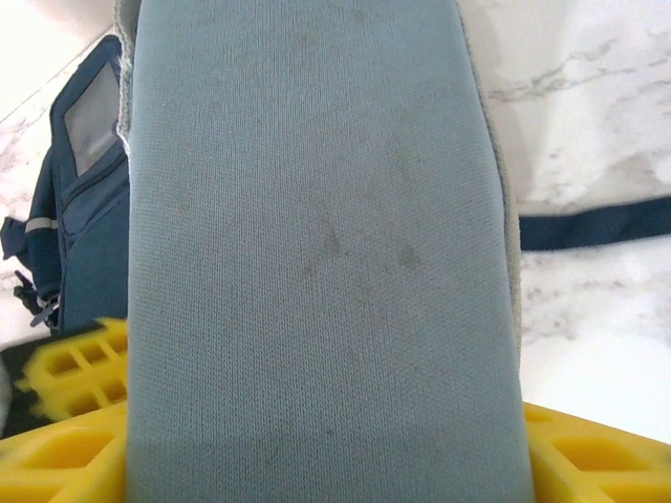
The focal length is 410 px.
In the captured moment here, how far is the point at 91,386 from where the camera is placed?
0.514 ft

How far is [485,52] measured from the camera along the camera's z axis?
0.29m

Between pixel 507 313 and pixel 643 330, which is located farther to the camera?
pixel 643 330

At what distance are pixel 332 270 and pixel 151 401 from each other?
1.33 inches

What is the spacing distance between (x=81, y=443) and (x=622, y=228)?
27.3 centimetres

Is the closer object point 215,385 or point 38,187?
point 215,385

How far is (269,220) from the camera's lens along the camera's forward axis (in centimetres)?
6.6

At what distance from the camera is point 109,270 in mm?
281

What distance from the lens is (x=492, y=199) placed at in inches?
2.68

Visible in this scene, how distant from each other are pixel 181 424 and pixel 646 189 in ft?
0.91

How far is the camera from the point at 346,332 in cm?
6.3

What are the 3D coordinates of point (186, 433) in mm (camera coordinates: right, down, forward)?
(-22, 26, 60)

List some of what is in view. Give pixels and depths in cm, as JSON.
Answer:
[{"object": "pencil case", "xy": [316, 210], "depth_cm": 6.7}]

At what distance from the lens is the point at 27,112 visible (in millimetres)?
536

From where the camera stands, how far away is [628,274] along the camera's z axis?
23.3cm

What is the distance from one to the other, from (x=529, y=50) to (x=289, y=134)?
28.1 cm

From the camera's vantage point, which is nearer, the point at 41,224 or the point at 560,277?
the point at 560,277

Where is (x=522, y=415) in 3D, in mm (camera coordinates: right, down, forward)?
(29, 25, 64)
